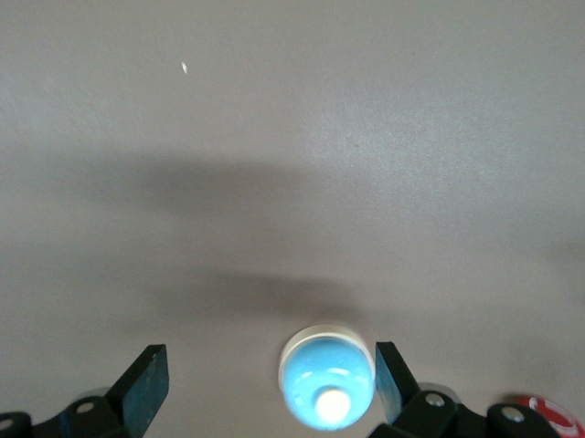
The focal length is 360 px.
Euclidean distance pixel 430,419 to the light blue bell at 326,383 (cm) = 12.5
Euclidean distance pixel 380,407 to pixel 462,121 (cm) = 20.3
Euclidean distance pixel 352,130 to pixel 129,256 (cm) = 17.0
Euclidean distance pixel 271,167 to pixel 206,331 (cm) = 12.2
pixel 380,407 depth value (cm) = 25.2
